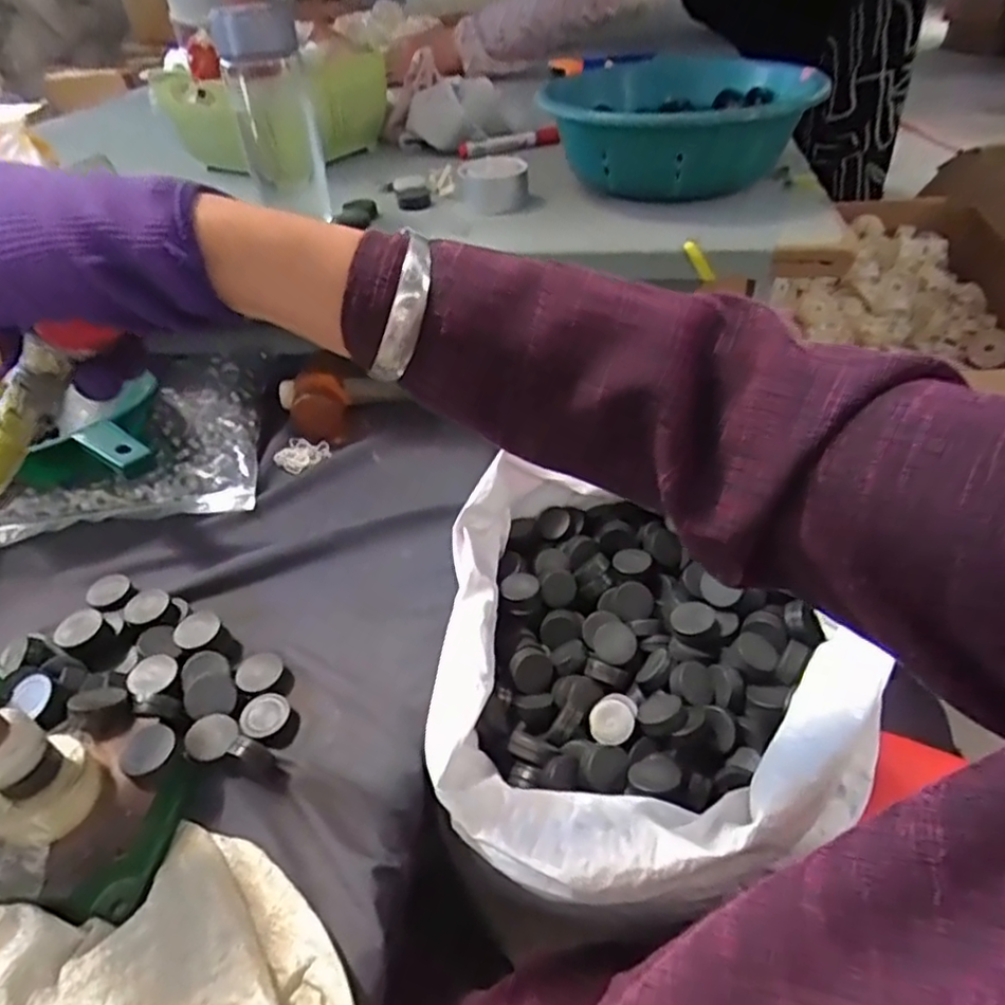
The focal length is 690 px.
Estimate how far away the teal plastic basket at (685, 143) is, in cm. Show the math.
Endpoints: (537, 94), (829, 94)
Actual size ≈ 28.9 cm
Apparent size = 829 - 537 = 292 px
Depth = focal length · actual size / apparent size = 690 · 28.9 / 292 = 68.3 cm
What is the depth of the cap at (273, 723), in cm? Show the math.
Endpoints: (238, 720), (300, 720)
Actual size ≈ 4.2 cm
Apparent size = 300 - 238 = 62 px
Depth = focal length · actual size / apparent size = 690 · 4.2 / 62 = 46.7 cm
